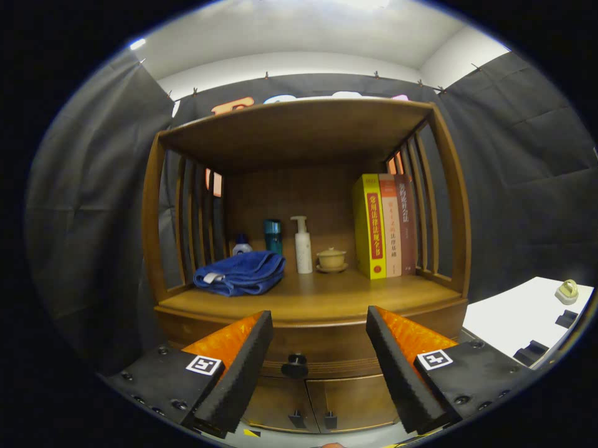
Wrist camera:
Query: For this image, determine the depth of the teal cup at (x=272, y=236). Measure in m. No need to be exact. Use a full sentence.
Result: Seen from the camera, the teal cup at (x=272, y=236) lies at a depth of 0.61 m.
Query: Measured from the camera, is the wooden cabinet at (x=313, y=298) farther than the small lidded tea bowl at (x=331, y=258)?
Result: No.
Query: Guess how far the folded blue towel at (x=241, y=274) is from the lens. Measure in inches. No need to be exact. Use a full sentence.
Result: The range from the camera to the folded blue towel at (x=241, y=274) is 16 in.
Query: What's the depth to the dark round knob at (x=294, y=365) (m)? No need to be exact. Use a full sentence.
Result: The dark round knob at (x=294, y=365) lies at roughly 0.24 m from the camera.
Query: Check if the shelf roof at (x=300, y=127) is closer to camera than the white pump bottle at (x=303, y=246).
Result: Yes.
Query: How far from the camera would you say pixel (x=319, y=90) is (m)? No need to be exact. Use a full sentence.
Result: Pixel (x=319, y=90) sits 1.06 m from the camera.
